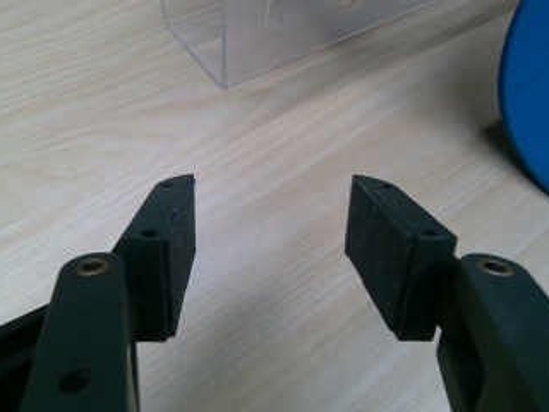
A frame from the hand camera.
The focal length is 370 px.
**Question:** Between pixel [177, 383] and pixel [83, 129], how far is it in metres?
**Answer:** 0.120

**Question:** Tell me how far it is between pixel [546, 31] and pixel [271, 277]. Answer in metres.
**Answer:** 0.147

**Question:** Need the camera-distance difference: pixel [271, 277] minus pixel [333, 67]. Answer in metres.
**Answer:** -0.067

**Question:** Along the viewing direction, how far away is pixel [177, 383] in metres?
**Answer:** 0.120

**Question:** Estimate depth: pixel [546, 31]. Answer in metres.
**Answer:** 0.156

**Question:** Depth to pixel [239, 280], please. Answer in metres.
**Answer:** 0.140

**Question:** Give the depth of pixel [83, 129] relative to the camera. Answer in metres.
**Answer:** 0.167

